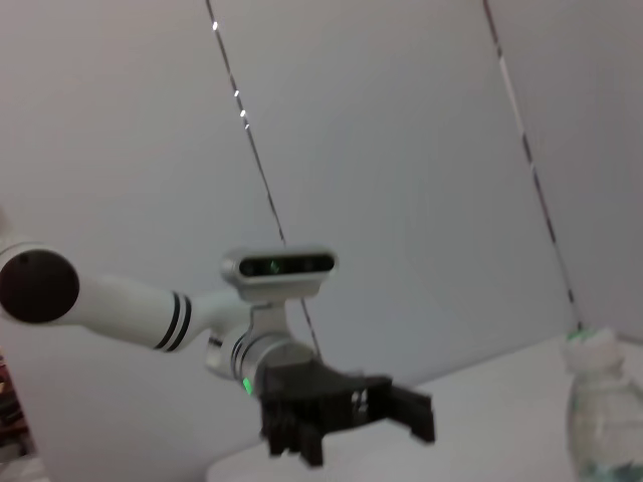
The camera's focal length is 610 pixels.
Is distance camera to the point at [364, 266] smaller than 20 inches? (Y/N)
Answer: N
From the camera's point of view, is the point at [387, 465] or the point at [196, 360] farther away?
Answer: the point at [196, 360]
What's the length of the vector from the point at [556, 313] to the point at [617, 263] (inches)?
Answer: around 5.9 inches
